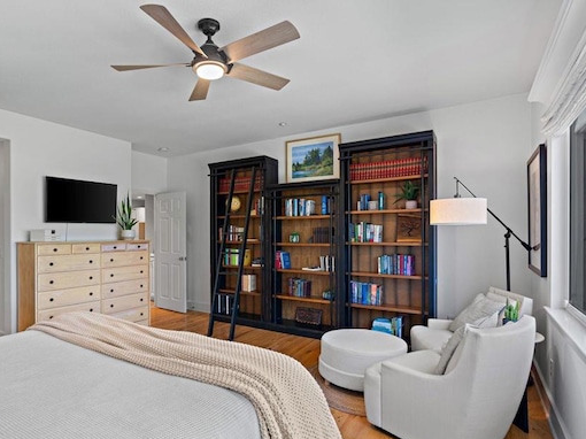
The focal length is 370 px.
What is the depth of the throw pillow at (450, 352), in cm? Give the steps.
Edges: (461, 326), (436, 373)
True span ≈ 30.2 cm
Span in the image = √((461 - 436)² + (373 - 326)²) = 53 px
Depth = focal length × true span / span in the image = 370 × 30.2 / 53 = 210.8 cm
